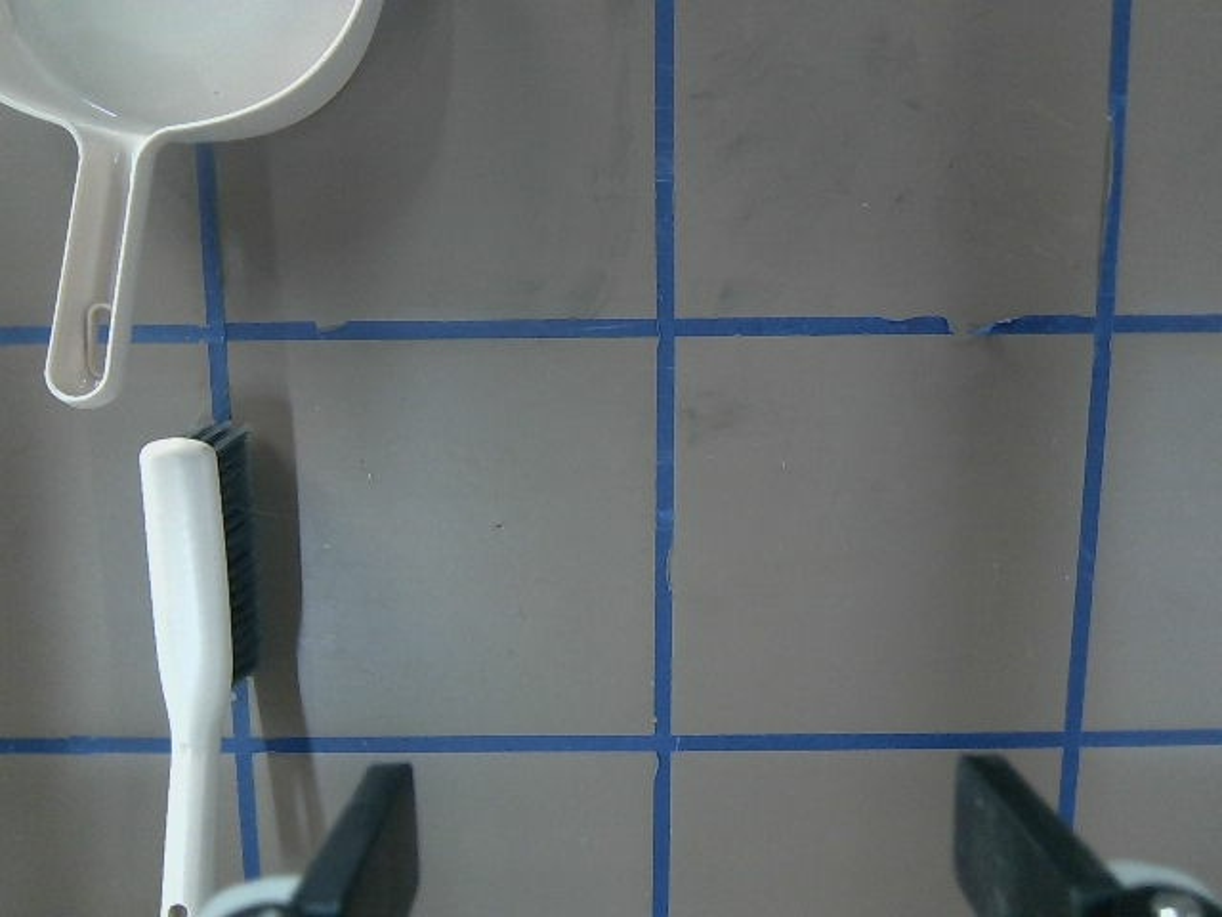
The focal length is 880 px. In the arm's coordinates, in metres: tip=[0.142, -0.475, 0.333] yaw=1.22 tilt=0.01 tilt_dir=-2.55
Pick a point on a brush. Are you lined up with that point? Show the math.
Brush: at (193, 476)
Where the gripper would land: (645, 511)
Gap right in the image: about -0.223 m
Gap up in the image: about 0.030 m
Image right, in the arm's axes = (cos(yaw), sin(yaw)) = (cos(1.22), sin(1.22)) = (0.344, 0.939)
Image up, in the arm's axes = (-sin(yaw), cos(yaw)) = (-0.939, 0.344)
Move = gap right * image right + gap up * image up = -0.223 * (0.344, 0.939) + 0.030 * (-0.939, 0.344) = (-0.105, -0.199) m
New position = tip + move = (0.142, -0.475) + (-0.105, -0.199) = (0.037, -0.674) m
Distance to move = sqrt((-0.105)^2 + (-0.199)^2) = 0.225 m
Lined up (within 0.02 m)? 0.225 >= 0.02, so no
